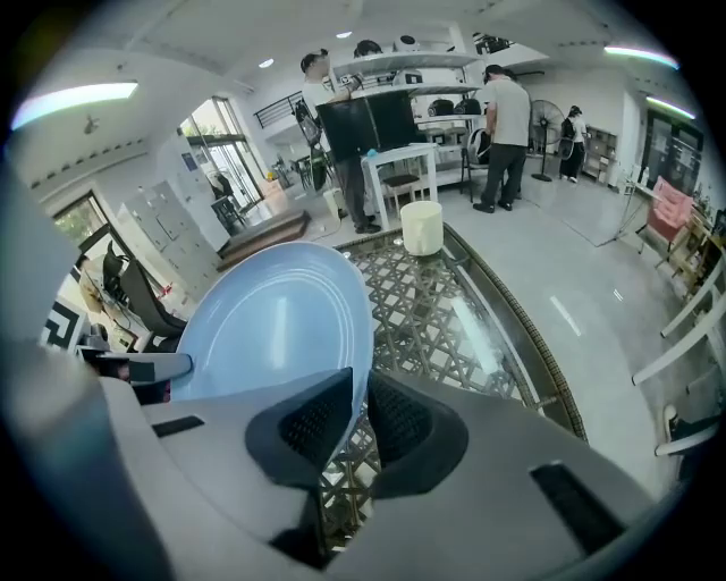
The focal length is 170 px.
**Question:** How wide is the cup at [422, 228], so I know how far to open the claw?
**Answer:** 7.9 cm.

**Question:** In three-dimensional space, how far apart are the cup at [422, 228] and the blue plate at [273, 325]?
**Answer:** 28.1 cm.

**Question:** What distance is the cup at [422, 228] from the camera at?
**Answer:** 29.3 cm.

